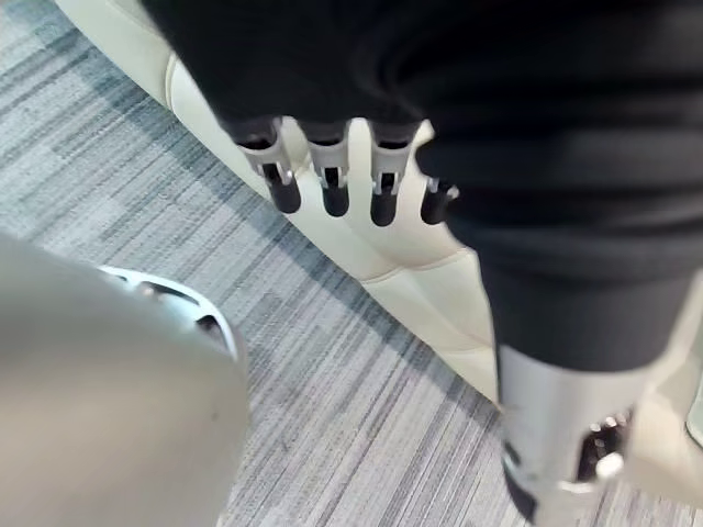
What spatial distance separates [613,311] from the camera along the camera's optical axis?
0.07 metres

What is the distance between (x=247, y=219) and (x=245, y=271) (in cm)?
9.7

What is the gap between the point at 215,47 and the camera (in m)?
0.09

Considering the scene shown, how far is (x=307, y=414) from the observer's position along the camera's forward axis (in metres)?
0.61

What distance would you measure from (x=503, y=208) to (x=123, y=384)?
0.17 metres

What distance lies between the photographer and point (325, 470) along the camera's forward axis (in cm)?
61.8

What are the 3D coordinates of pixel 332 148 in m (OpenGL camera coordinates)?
(-0.016, 0.069, -0.185)

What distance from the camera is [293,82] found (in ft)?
0.32

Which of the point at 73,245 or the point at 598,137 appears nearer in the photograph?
the point at 598,137

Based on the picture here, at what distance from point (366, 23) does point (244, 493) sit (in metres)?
0.66

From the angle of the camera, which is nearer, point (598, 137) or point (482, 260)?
point (598, 137)

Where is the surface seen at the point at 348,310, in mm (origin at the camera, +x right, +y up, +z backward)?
(-24, -75, -677)

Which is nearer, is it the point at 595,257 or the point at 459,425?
the point at 595,257

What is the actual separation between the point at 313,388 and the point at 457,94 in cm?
62.0

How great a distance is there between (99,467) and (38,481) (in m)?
0.02

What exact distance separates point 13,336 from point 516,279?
18.2 cm

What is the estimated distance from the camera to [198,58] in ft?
0.32

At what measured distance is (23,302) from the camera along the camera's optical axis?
14.1cm

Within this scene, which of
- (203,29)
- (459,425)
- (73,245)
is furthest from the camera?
(459,425)

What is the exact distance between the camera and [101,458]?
134 mm

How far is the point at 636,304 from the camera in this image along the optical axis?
73 millimetres

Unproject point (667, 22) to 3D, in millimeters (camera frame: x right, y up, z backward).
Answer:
(45, 37, -47)

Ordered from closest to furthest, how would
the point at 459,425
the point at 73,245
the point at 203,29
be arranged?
the point at 203,29
the point at 73,245
the point at 459,425
